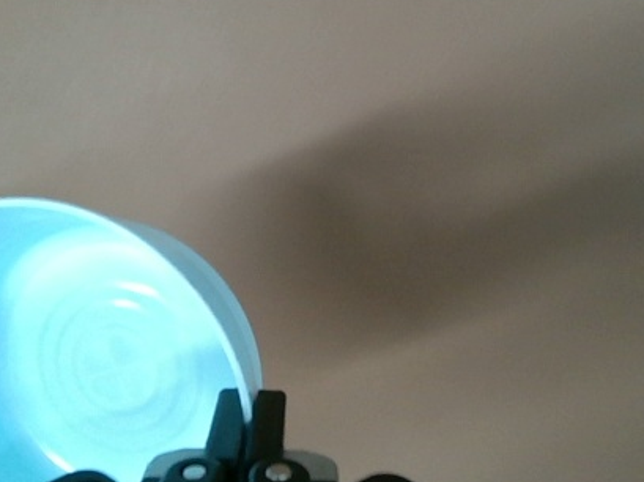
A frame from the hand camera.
What's the range from the camera to point column 43, row 136 in centimetres? Answer in a sentence.
I'd estimate 34.1 cm.
What's the range from the camera to point column 457, row 273 in centimetres? Answer in a sentence.
I'd estimate 34.5 cm.
What's the range from the camera to point column 35, row 410 in centimetres? Answer in a sentence.
I'd estimate 20.1 cm.
